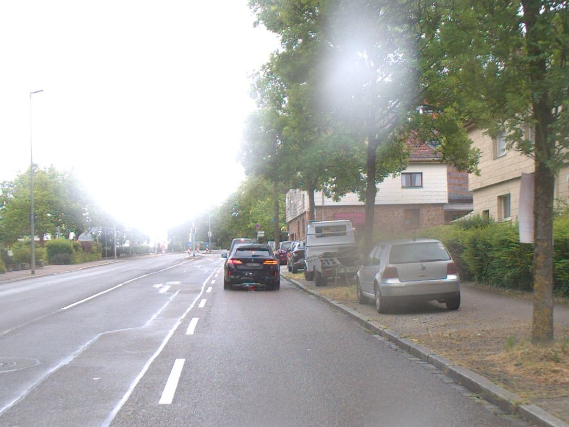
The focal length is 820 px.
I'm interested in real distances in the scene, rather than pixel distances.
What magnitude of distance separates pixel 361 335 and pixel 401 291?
2834 millimetres

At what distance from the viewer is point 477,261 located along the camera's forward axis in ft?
74.3

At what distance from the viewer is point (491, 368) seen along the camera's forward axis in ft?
31.3

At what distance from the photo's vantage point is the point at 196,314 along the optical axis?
17755mm

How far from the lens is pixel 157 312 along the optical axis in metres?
18.2

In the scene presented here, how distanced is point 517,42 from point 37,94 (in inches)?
1666

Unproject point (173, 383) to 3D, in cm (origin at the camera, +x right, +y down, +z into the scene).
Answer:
(-121, 176, 880)

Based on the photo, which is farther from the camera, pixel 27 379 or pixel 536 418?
pixel 27 379

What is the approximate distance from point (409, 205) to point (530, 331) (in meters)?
47.4

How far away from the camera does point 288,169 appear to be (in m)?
33.1

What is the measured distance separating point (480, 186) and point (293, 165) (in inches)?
394

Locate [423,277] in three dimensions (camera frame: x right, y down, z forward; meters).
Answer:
(2.78, 1.22, 16.32)

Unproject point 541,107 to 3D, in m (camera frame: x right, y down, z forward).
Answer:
(3.23, -1.27, 10.29)

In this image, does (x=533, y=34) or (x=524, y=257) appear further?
(x=524, y=257)

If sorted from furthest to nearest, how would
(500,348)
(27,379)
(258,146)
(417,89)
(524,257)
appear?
1. (258,146)
2. (417,89)
3. (524,257)
4. (500,348)
5. (27,379)

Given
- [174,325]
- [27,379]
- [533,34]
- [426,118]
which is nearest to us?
[27,379]

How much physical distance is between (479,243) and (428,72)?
4666 mm

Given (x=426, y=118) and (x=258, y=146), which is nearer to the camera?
(x=426, y=118)

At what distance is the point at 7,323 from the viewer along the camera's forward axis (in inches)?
629

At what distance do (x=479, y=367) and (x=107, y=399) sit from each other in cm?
431

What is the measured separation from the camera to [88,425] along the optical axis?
6.83 metres

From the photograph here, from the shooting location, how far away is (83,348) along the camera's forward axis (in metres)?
12.0

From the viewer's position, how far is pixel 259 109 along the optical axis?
119ft
